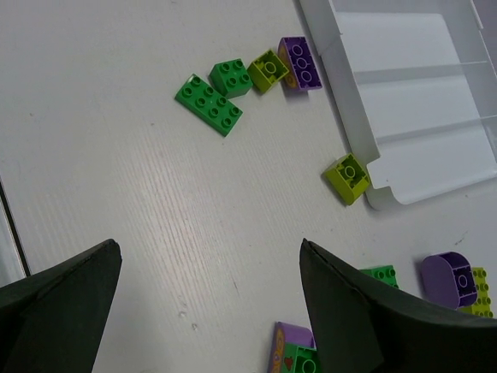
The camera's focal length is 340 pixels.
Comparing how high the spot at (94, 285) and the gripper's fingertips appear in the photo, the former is lower.
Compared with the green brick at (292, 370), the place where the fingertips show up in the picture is higher.
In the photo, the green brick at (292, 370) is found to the right of the gripper.
